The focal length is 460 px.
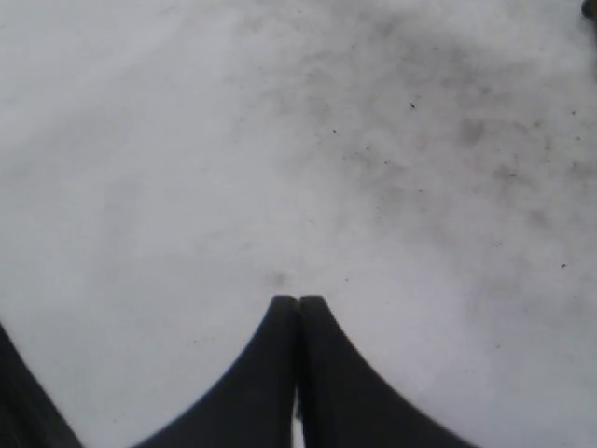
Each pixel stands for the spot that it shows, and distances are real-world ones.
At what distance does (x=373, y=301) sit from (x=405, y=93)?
0.127 meters

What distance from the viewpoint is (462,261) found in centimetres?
22.8

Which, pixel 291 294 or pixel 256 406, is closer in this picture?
pixel 256 406

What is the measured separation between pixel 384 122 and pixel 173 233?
139mm

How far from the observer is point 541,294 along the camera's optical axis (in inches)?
8.50

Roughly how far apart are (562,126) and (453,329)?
0.127 meters

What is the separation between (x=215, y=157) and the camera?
0.279 m

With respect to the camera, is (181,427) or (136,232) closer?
(181,427)

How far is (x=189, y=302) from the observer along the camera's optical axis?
0.243 m

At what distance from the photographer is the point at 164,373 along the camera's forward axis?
0.230 metres

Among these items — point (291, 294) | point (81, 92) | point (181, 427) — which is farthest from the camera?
point (81, 92)

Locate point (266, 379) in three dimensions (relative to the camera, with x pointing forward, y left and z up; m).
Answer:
(0.078, 0.006, -0.030)

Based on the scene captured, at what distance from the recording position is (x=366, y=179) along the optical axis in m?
0.256

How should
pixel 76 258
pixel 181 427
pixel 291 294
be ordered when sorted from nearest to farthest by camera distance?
pixel 181 427
pixel 291 294
pixel 76 258

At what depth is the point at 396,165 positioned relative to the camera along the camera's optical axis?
10.09 inches

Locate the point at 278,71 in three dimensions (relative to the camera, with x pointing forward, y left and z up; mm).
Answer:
(299, 14, 86)

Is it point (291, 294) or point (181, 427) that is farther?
point (291, 294)

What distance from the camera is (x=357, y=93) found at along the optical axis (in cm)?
28.1

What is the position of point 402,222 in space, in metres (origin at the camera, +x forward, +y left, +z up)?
(0.242, -0.054, -0.010)

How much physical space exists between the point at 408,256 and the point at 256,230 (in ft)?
0.273

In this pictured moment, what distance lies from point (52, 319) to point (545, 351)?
0.249 metres

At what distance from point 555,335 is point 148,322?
198 mm

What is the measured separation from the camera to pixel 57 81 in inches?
12.94
